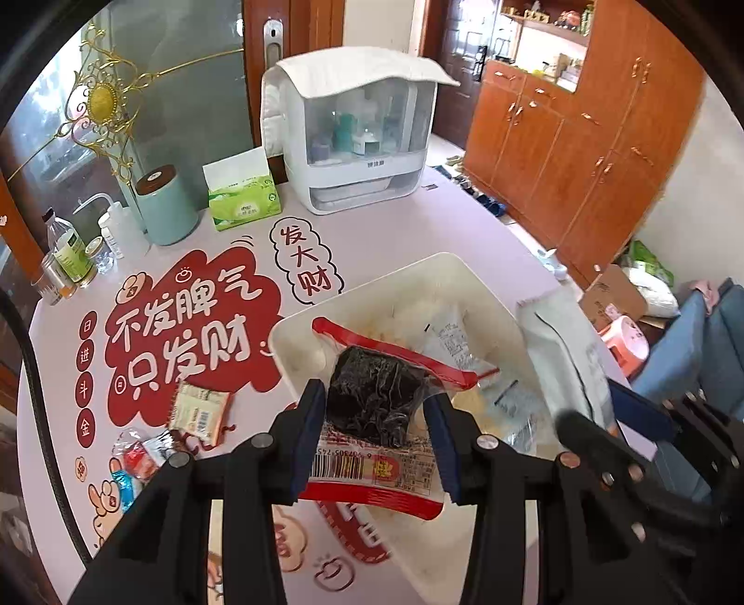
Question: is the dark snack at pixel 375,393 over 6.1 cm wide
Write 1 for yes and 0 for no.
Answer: 0

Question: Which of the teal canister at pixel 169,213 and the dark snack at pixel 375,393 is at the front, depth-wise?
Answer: dark snack

